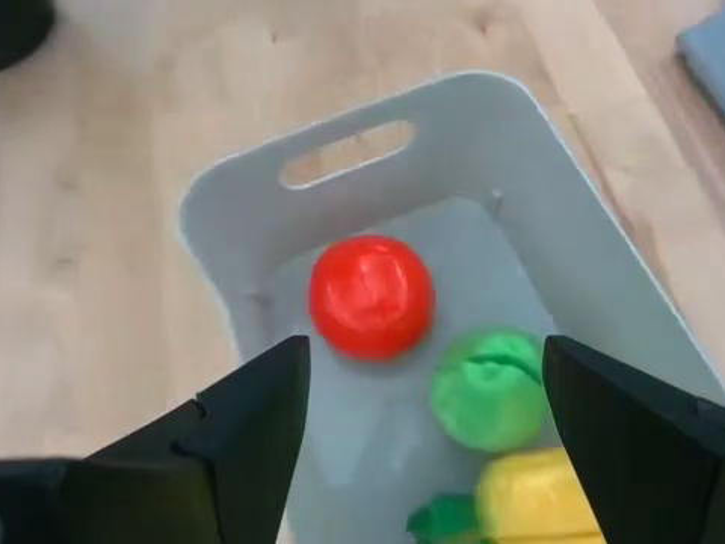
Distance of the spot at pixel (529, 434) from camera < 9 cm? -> No
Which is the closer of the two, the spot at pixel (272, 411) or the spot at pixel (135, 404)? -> spot at pixel (272, 411)
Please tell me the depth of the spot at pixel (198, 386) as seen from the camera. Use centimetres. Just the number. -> 23.2
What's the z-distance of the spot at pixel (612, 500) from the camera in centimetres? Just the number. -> 7.9
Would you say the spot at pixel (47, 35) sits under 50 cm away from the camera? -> Yes
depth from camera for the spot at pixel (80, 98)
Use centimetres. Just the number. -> 31.2
